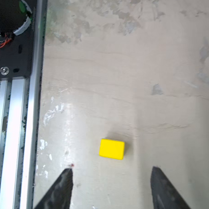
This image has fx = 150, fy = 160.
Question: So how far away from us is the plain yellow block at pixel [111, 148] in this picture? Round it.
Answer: 18 centimeters

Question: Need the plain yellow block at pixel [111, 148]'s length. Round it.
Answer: 3 centimeters

